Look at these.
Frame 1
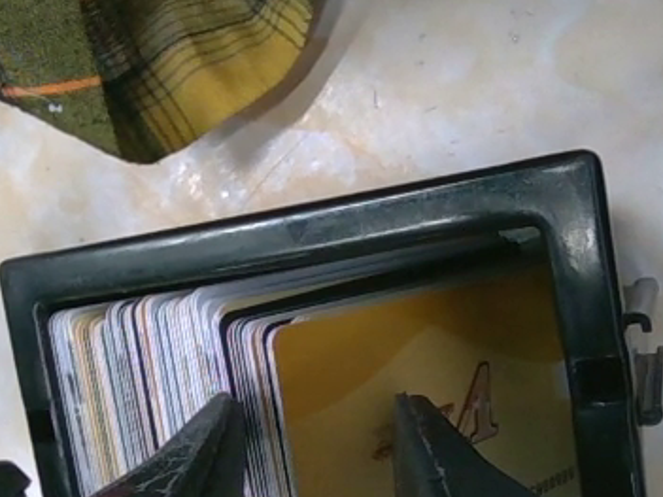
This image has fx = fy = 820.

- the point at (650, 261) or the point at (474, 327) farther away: The point at (650, 261)
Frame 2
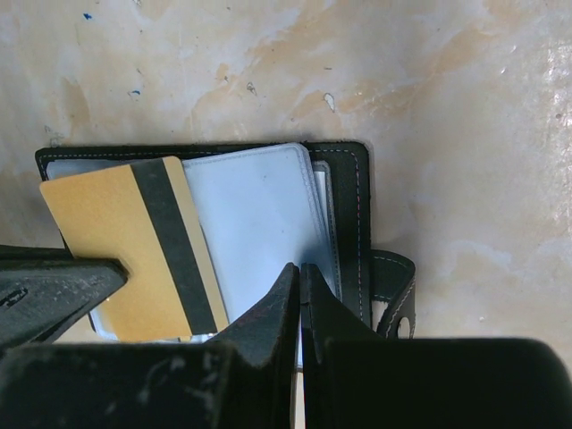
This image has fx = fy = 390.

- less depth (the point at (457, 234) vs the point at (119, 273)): The point at (457, 234)
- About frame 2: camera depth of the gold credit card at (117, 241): 0.167m
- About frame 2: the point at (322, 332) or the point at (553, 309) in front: The point at (322, 332)
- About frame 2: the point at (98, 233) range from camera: 0.165m
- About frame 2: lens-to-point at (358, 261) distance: 0.143m
